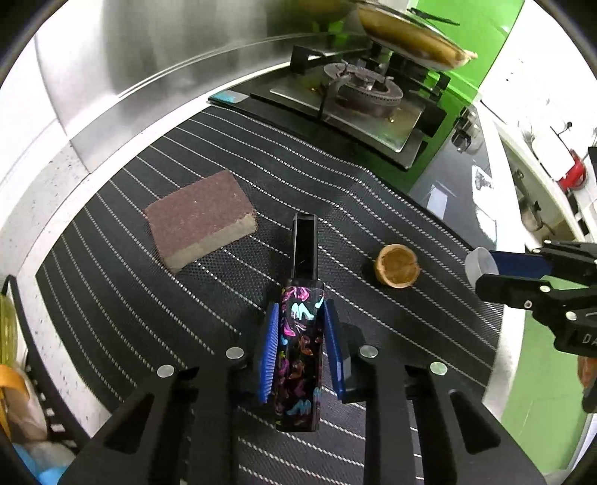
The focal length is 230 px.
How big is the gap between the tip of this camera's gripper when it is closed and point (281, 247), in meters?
0.054

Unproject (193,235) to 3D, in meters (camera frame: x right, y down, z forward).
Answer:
(-0.068, -0.011, 0.135)

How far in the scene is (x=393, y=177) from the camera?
8.48 inches

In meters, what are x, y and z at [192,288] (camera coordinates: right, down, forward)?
(-0.074, 0.024, 0.144)

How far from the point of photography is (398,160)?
0.724ft

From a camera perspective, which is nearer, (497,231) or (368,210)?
(368,210)

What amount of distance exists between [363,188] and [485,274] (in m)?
0.133

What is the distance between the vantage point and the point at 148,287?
138mm

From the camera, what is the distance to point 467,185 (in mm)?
240

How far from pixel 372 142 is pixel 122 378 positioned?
31.8 cm

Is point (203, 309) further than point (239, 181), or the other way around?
point (239, 181)

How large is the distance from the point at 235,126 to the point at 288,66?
222 mm

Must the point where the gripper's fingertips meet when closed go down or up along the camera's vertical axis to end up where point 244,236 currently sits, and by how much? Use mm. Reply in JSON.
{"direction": "up", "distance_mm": 47}

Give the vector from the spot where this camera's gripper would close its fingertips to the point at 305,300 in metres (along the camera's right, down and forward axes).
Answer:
(0.003, -0.010, -0.014)

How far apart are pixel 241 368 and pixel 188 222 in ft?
0.338

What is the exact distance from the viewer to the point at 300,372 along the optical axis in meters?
0.103

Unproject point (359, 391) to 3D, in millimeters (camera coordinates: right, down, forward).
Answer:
(19, 46, 65)

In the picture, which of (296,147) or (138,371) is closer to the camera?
(138,371)

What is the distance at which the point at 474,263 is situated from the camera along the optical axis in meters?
0.118

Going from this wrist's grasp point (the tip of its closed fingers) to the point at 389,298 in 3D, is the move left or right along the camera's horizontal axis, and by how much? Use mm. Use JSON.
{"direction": "right", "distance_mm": 67}

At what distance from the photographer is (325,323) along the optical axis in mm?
107

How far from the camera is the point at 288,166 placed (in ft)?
0.667

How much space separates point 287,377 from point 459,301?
0.167 m

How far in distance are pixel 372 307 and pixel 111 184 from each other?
271 mm

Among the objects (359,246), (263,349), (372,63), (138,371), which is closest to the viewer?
(263,349)

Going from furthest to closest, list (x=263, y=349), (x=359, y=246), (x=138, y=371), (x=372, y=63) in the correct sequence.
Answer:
(x=372, y=63) → (x=359, y=246) → (x=138, y=371) → (x=263, y=349)

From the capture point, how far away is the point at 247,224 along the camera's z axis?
0.505ft
